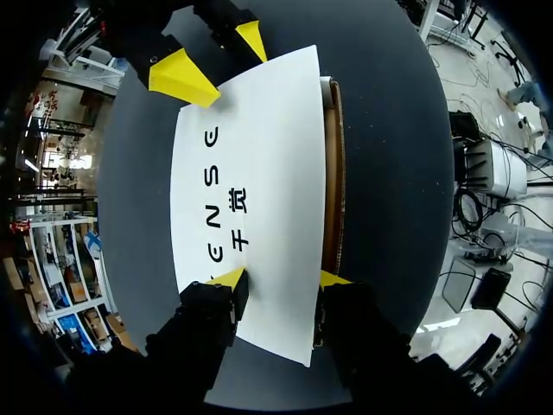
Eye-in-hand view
### I'm trying to figure out if the point at (x=290, y=278) or the point at (x=371, y=169) is closer to the camera. Which?
point at (x=290, y=278)

### the depth at the lid at (x=259, y=173)? I need it in centimetres.
10

### Find the difference in distance from the camera, the point at (x=352, y=201) versus the point at (x=247, y=185). I need it in centimetres.
3

### Tell me which of the point at (x=162, y=272) and the point at (x=273, y=193) is more distant from the lens.
point at (x=162, y=272)

### From this vantage point, how far off is the point at (x=175, y=168)? I need it in centimetres.
14

